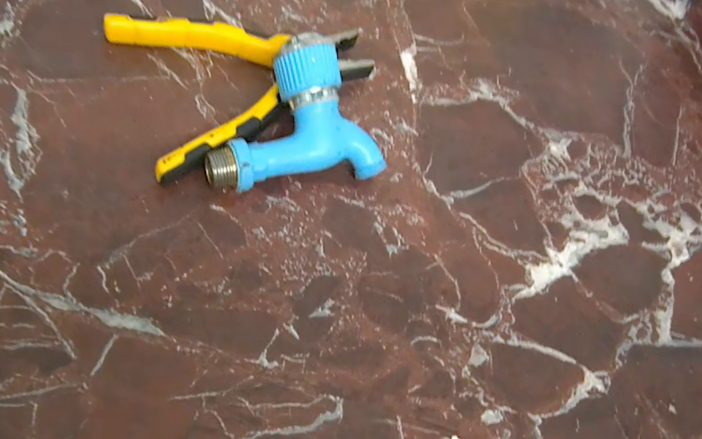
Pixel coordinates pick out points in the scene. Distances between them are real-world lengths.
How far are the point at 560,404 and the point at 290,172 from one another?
0.20 metres

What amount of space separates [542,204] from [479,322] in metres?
0.10

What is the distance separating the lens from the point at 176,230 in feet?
0.99

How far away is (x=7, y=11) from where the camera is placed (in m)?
0.33

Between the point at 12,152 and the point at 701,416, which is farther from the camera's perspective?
the point at 701,416

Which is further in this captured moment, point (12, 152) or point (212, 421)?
point (12, 152)

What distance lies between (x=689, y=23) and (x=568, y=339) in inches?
14.36

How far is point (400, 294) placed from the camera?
0.33 m

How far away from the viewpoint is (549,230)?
0.39 m

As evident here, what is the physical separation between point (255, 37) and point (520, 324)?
0.23m

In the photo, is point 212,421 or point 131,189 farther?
point 131,189

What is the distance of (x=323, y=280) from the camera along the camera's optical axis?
0.32 meters

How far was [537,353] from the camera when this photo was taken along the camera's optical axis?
0.34 m

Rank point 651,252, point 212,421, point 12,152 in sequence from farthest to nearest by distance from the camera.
1. point 651,252
2. point 12,152
3. point 212,421

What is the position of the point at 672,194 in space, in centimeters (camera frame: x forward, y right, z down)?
(45.1, 23.1, -1.5)

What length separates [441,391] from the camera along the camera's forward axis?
311 millimetres

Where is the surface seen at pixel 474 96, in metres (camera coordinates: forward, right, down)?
(0.432, 0.086, -0.082)

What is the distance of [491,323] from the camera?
34.3 cm

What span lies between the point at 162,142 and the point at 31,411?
6.17 inches

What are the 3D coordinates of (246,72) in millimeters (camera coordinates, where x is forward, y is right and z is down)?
(371, -71, -90)

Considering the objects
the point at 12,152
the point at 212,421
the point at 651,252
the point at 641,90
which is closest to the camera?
the point at 212,421

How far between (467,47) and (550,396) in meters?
0.25

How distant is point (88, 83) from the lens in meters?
0.33
